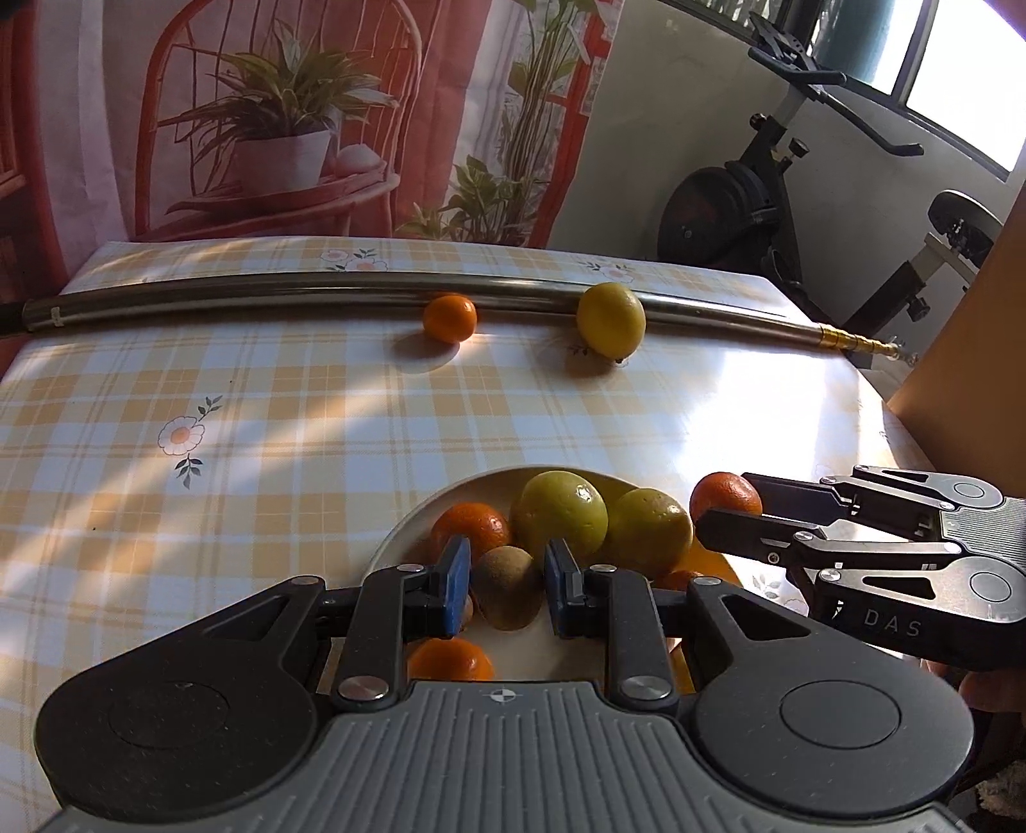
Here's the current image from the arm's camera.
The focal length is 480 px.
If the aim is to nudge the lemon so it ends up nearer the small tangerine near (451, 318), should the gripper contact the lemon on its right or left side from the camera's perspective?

right

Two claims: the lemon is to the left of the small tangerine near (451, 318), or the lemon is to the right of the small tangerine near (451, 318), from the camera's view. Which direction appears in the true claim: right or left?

right

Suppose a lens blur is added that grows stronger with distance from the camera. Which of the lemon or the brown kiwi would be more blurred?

the lemon

